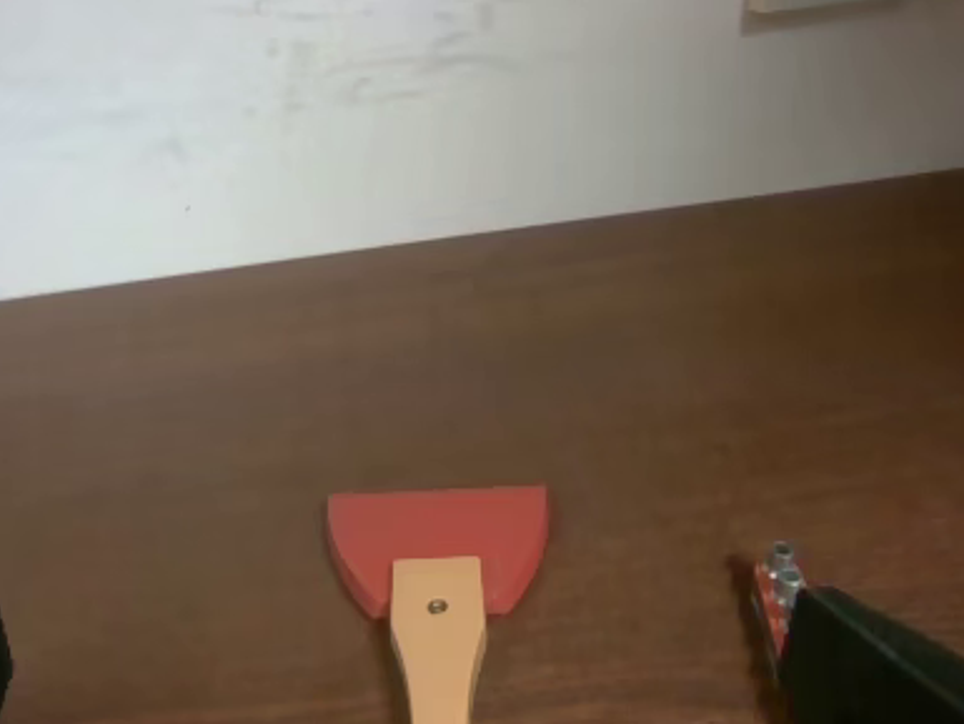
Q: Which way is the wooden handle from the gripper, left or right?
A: right
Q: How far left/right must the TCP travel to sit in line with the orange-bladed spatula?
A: right: 1.8cm
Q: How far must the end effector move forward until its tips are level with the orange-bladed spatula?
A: 19.1cm
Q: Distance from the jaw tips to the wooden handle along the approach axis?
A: 15.7cm
